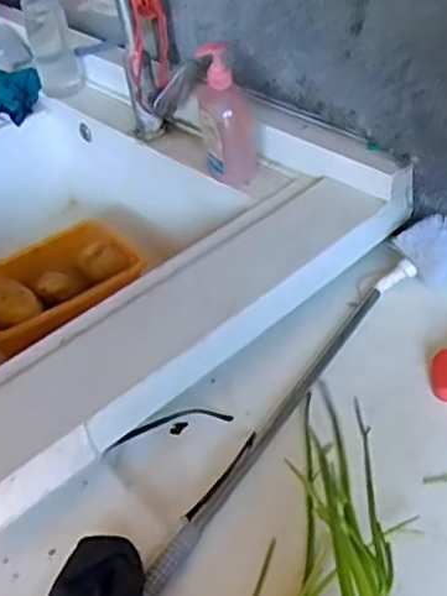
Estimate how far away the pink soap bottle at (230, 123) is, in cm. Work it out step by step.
Endpoints: (213, 42), (235, 187)
Actual size ≈ 19.6 cm
Apparent size = √((235 - 213)² + (187 - 42)²) = 147 px
Focal length ≈ 720 px
Distance from the camera = focal length · actual size / apparent size = 720 · 19.6 / 147 = 96.0 cm
